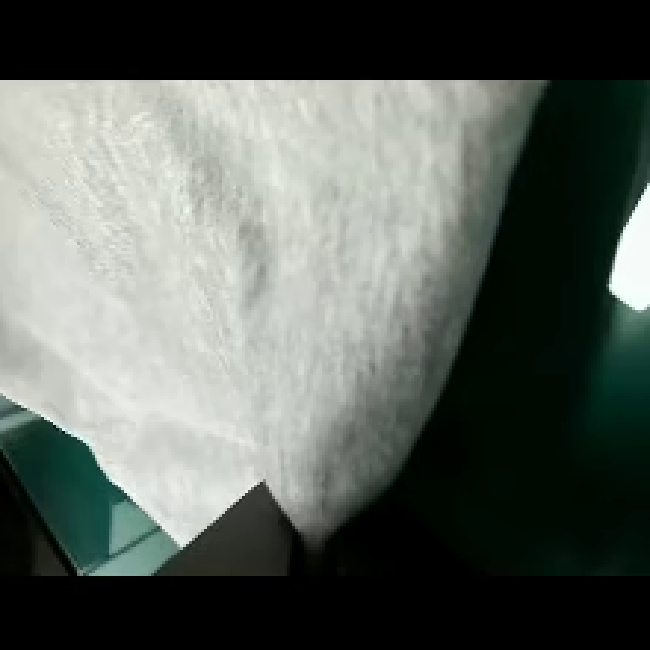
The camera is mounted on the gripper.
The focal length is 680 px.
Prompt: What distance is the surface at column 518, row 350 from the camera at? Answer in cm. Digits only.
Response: 9.8

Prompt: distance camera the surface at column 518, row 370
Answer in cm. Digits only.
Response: 9.9

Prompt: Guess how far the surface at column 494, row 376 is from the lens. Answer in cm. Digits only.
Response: 10.3

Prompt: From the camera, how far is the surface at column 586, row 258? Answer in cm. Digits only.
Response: 8.6

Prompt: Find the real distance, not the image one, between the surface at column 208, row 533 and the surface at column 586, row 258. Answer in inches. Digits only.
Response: 2.9

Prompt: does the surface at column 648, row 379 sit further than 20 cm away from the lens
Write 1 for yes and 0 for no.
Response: 0

